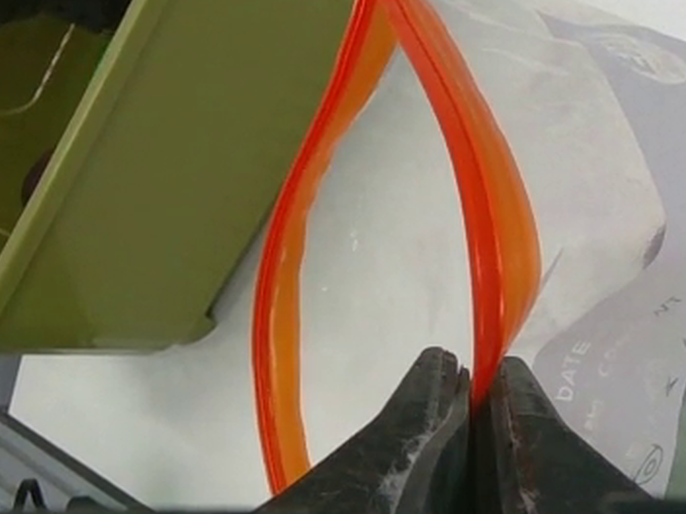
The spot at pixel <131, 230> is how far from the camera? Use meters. 0.504m.
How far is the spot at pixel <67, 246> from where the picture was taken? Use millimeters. 484mm from the camera.
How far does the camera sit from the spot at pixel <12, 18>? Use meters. 0.537m, roughly.
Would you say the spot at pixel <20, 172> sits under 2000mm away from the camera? Yes.
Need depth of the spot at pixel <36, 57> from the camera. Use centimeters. Maybe 70.1cm.
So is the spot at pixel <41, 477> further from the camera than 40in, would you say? No.
